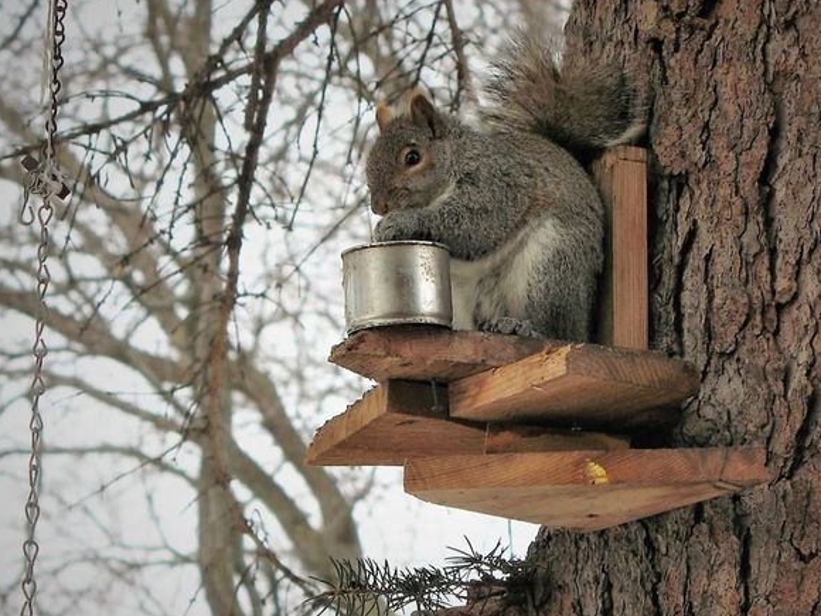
Query: What does the wooden feeder platform at (540, 407) measure across?
Result: 0.9 feet
Query: Length of the vertical wooden post at (624, 248)?
Result: 0.5 feet
Query: Guess how far the wooden feeder platform at (540, 407) is from the lens.
Result: 4.7 feet
Query: depth of the squirrel at (508, 190)
Result: 5.1 feet
Query: Measured side to side, is the silver tin can at (397, 285) larger than 0.1 feet? Write 1 for yes and 0 for no.
Result: 1
Query: Depth estimate for the silver tin can at (397, 285), please.
Result: 4.6 feet
